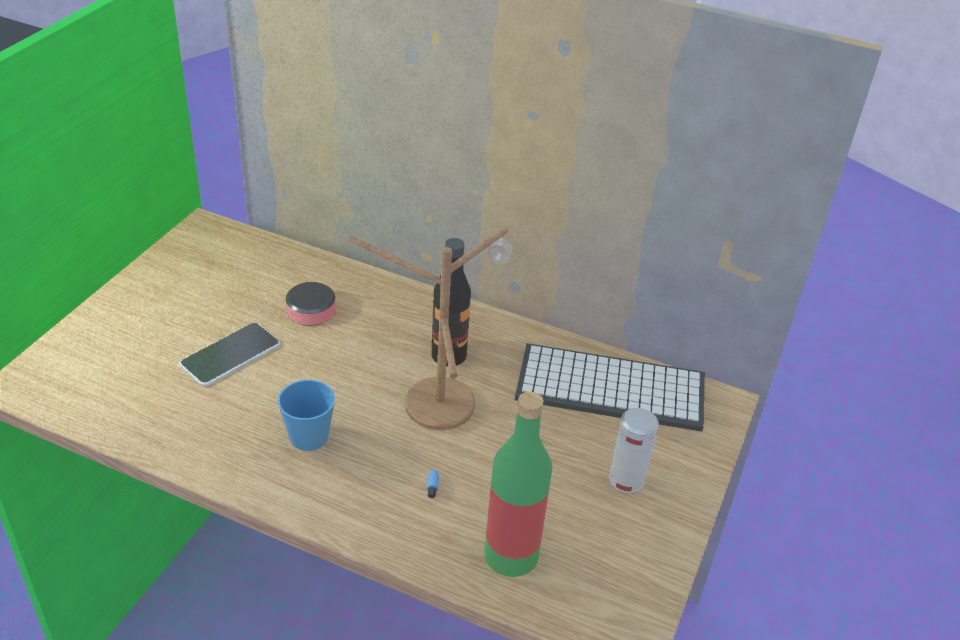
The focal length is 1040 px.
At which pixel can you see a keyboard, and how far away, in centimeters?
[613,385], 169.6 centimeters

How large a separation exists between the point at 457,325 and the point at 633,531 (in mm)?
430

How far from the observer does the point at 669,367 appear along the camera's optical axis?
1.742m

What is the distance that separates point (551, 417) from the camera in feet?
5.436

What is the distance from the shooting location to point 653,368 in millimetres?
1733

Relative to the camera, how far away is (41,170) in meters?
1.610

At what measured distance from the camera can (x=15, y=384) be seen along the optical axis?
1644mm

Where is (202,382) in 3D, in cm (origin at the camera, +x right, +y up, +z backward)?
(-44.1, -9.9, -166.0)

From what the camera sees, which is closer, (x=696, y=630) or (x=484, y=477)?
(x=484, y=477)

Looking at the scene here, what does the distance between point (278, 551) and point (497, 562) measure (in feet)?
3.738

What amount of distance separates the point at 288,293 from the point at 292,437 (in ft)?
1.080

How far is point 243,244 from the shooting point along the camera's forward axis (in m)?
1.954

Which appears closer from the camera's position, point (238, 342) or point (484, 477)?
point (484, 477)

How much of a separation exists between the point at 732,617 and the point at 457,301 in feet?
3.826

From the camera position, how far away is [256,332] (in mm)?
1757

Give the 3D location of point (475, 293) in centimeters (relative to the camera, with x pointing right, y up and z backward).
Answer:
(-0.9, 5.3, -210.3)

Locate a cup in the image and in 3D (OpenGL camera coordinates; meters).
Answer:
(307, 406), at (-0.264, -0.132, -1.597)

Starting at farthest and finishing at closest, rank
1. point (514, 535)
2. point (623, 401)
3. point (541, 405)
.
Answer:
point (623, 401), point (514, 535), point (541, 405)

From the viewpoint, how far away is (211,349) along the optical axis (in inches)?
67.67
